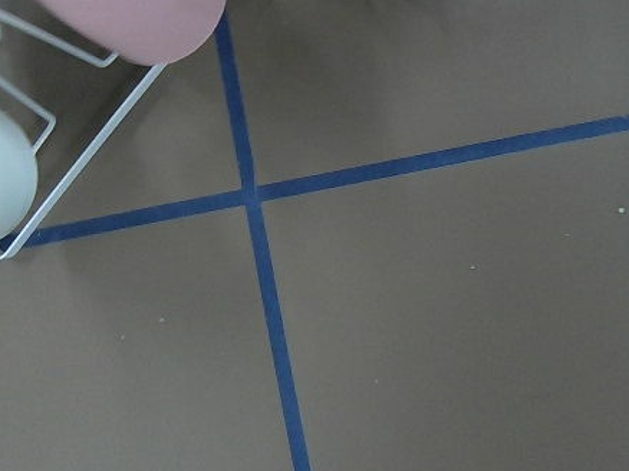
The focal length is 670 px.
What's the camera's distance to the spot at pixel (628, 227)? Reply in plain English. The range from the camera to the spot at pixel (628, 227) is 41.6cm.
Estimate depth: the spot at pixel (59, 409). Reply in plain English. The distance between the lens and the spot at pixel (59, 409) is 41.0cm.
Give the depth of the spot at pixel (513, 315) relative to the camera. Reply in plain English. The estimated depth of the spot at pixel (513, 315) from the camera is 41.5cm.
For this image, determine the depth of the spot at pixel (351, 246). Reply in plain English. In this image, the depth of the spot at pixel (351, 246) is roughly 41.1cm.
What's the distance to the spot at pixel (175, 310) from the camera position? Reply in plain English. The estimated depth of the spot at pixel (175, 310) from the camera is 41.0cm.
